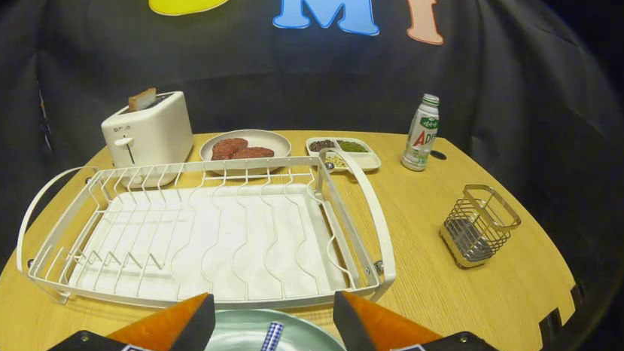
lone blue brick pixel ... Not visible.
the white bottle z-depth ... 49 cm.
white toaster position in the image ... (148, 133)
